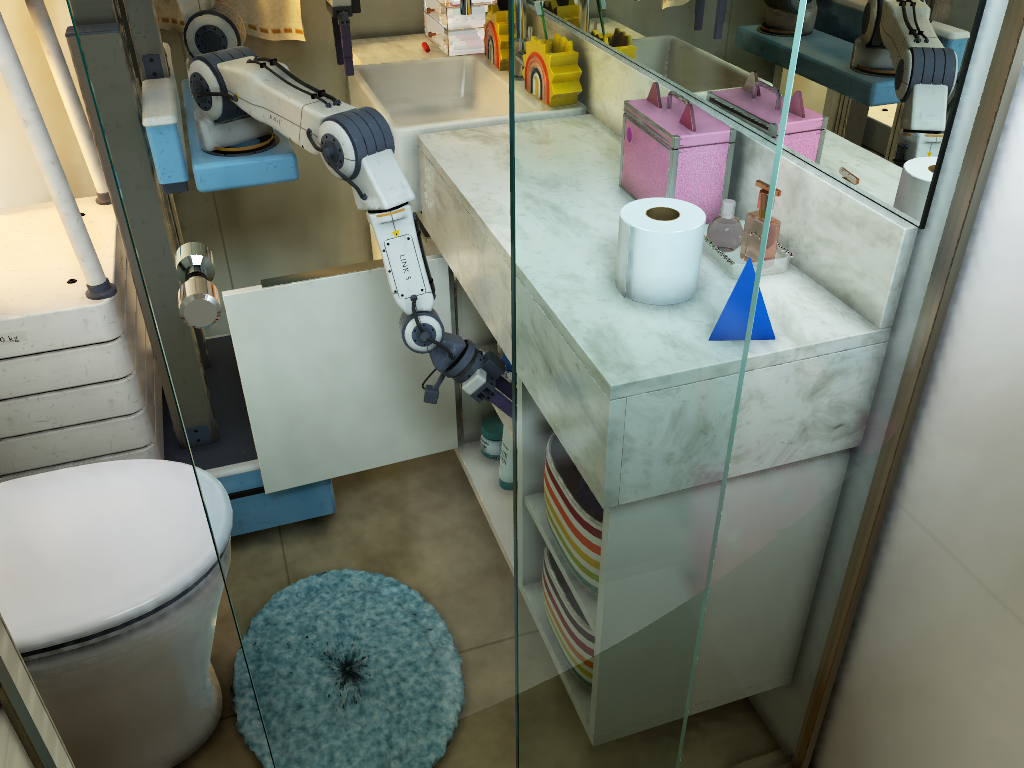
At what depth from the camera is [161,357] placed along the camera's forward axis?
1717 millimetres

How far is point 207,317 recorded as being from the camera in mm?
629

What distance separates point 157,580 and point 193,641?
0.543ft

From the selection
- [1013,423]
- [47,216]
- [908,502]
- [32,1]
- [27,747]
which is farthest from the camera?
[47,216]

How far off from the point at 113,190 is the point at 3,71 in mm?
249

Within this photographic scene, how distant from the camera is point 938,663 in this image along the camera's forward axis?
3.568ft

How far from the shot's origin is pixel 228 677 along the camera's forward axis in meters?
1.640

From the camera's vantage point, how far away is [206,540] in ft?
4.321

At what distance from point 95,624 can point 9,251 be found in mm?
872

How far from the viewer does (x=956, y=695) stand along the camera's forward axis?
106.8 centimetres

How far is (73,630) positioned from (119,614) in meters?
0.058

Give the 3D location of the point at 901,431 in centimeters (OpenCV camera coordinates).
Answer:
(45.7, 5.6, 104.8)

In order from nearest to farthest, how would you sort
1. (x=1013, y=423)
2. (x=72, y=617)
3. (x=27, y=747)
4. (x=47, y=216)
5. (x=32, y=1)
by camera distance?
(x=27, y=747), (x=1013, y=423), (x=72, y=617), (x=32, y=1), (x=47, y=216)

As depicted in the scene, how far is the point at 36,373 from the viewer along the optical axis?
5.144 feet

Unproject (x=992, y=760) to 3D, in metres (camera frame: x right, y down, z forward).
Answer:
(0.554, 0.434, 1.030)

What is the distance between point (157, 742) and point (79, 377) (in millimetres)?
643

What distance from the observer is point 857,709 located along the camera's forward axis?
4.175ft

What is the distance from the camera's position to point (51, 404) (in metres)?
1.608

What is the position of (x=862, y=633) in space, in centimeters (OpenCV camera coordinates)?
(48.1, 34.2, 122.6)

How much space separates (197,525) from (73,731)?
36.5 centimetres

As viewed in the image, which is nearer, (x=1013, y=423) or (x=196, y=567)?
(x=1013, y=423)

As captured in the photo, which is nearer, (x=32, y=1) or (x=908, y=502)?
(x=908, y=502)

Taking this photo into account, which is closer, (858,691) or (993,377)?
(993,377)
